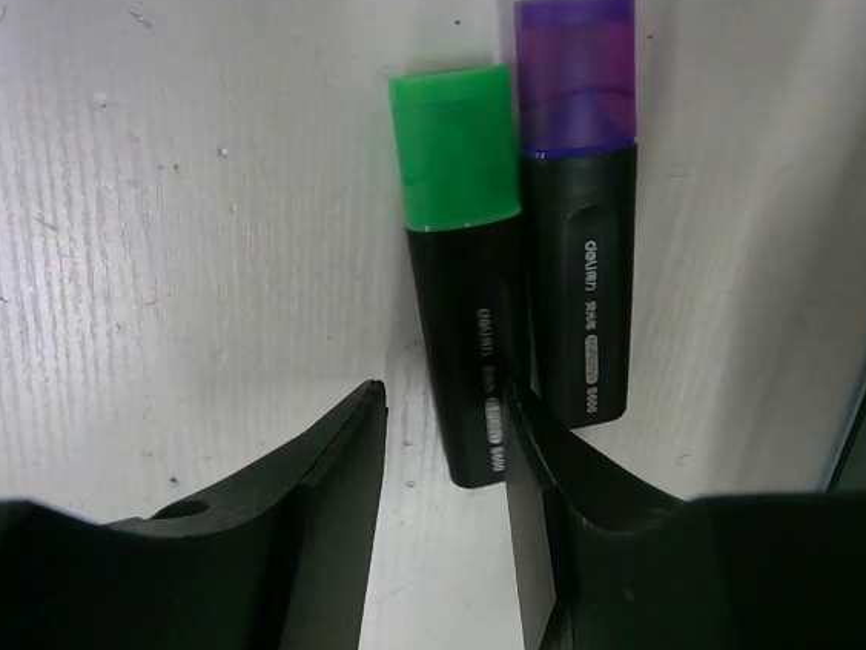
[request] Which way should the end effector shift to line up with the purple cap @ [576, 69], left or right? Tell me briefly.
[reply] The side of the gripper that the purple cap @ [576, 69] is on is the right.
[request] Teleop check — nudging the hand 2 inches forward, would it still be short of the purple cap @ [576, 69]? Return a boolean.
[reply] false
